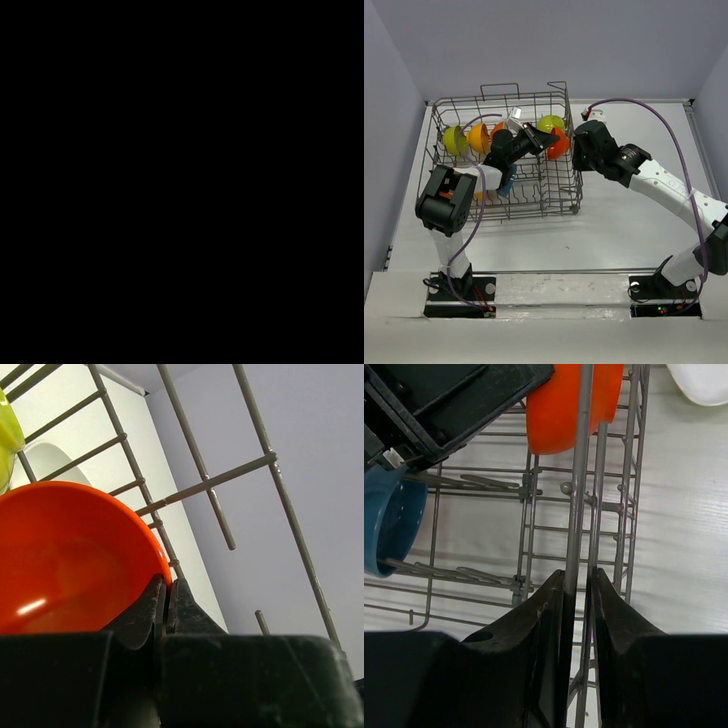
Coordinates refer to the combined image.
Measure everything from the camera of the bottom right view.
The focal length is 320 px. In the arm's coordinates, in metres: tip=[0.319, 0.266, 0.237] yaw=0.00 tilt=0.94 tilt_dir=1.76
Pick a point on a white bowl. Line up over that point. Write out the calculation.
White bowl: pixel (725, 365)
Where the gripper would land: (633, 559)
Gap right in the image ≈ 0.098 m
Gap up in the image ≈ 0.196 m
Image right, in the arm's axes = (cos(yaw), sin(yaw)) = (cos(0.00), sin(0.00)) = (1.000, 0.000)
Image up, in the arm's axes = (-sin(yaw), cos(yaw)) = (0.000, 1.000)
Move = gap right * image right + gap up * image up = 0.098 * (1.000, 0.000) + 0.196 * (0.000, 1.000) = (0.098, 0.196) m
Goal = tip + move = (0.319, 0.266) + (0.098, 0.196) = (0.417, 0.462) m
Distance to move = sqrt(0.098^2 + 0.196^2) = 0.219 m
Lined up already (within 0.02 m)? 0.219 >= 0.02, so no
